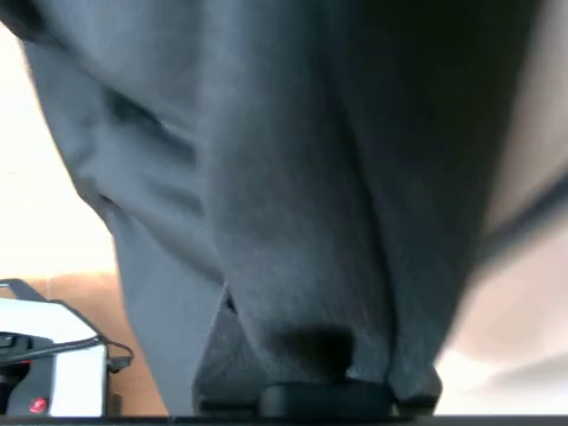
what is distance of the point at (1, 360) to the camera
Answer in a sentence.
=> The range from the camera to the point at (1, 360) is 0.8 m.
Give me the depth of the point at (59, 362). Answer in a sentence.
=> From where the picture was taken, the point at (59, 362) is about 0.8 m away.
Say the depth of the point at (14, 257). Answer in a sentence.
=> The range from the camera to the point at (14, 257) is 1.2 m.
When you look at this photo, can you tell me which of the two, the point at (64, 238) or the point at (121, 386), is positioned farther away from the camera that took it? Answer in a sentence.
=> Out of the point at (64, 238) and the point at (121, 386), the one further from the camera is the point at (64, 238).
depth of the point at (90, 294)
Answer in a sentence.
=> Along the camera's viewing axis, the point at (90, 294) is 1.2 m out.
